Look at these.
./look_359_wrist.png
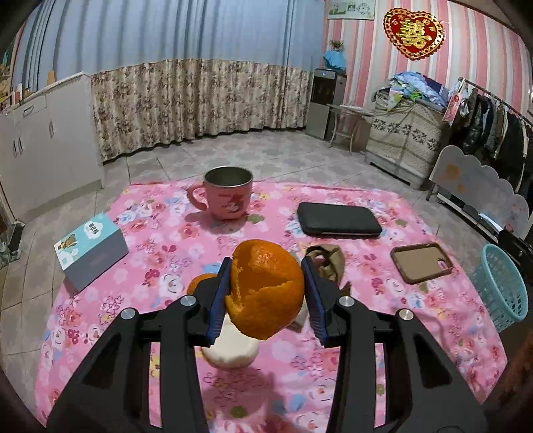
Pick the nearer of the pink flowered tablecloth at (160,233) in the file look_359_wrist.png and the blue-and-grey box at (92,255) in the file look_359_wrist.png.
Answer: The blue-and-grey box
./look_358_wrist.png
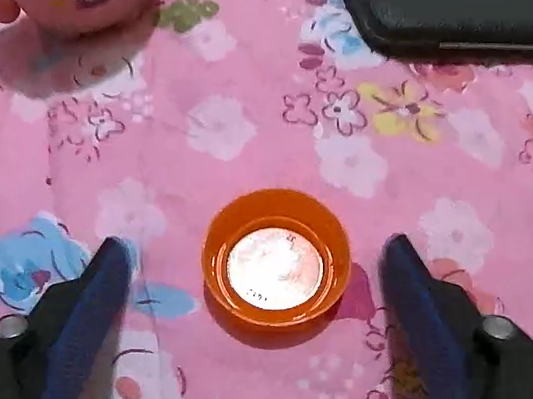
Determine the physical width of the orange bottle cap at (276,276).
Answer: Approximately 0.041 metres
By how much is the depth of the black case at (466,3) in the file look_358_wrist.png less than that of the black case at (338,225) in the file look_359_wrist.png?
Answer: 0.160 metres
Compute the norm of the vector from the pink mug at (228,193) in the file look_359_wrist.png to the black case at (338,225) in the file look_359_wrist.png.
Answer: Approximately 0.188 metres
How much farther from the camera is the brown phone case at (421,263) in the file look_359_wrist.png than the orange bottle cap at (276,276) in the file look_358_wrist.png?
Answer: 0.164 metres
